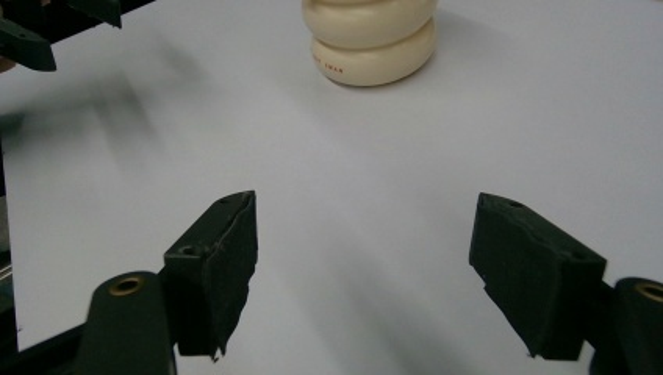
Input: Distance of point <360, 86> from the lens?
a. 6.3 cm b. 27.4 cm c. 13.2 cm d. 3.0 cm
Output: b
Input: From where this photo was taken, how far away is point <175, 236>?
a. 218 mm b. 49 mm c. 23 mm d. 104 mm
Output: a
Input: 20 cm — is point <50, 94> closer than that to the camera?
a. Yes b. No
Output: b
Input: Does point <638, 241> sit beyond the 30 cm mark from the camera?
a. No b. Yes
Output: a
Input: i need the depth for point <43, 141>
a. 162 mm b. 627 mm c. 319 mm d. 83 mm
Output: c
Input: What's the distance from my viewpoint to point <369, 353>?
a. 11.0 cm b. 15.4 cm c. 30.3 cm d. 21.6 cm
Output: b
